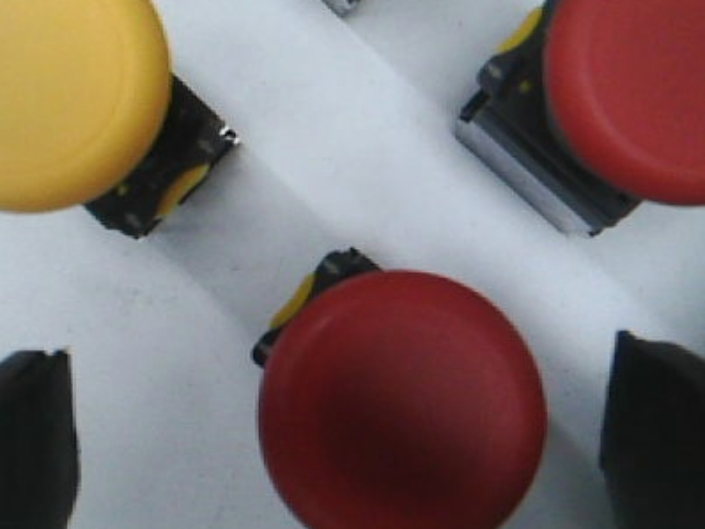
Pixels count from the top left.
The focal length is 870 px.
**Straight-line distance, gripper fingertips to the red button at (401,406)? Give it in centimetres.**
roughly 1.1cm

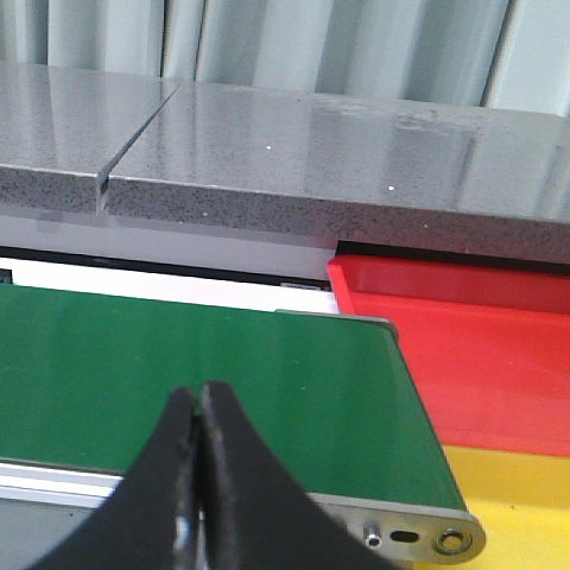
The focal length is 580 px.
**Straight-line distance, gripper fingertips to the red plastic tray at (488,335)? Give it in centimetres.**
roughly 44.7cm

